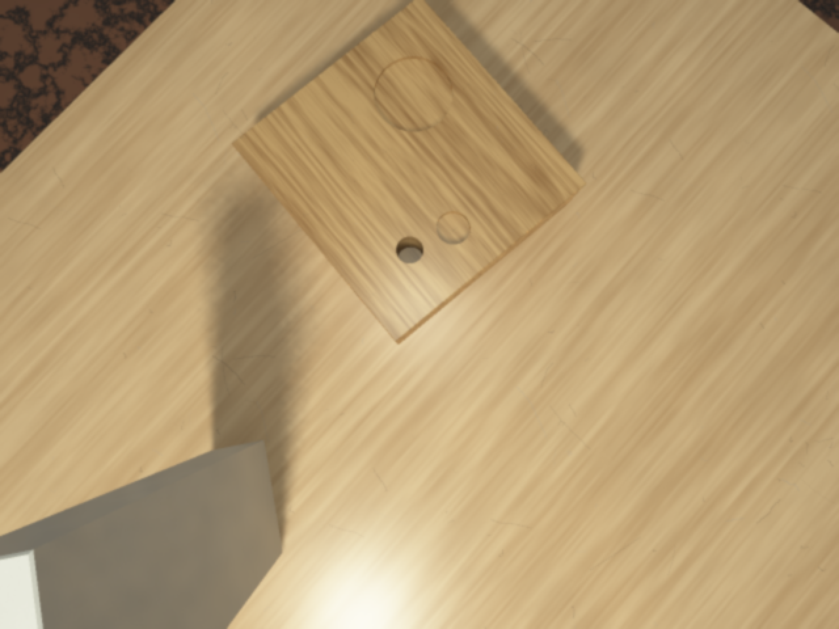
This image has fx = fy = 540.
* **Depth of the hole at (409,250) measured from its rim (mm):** 30
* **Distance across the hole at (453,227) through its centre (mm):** 20
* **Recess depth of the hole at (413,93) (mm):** 3
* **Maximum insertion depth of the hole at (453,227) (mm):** 5
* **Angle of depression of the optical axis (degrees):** 85
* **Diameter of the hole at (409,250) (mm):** 16
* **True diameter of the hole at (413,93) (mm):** 48
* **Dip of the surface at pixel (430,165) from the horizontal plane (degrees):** 0
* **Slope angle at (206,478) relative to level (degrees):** 90
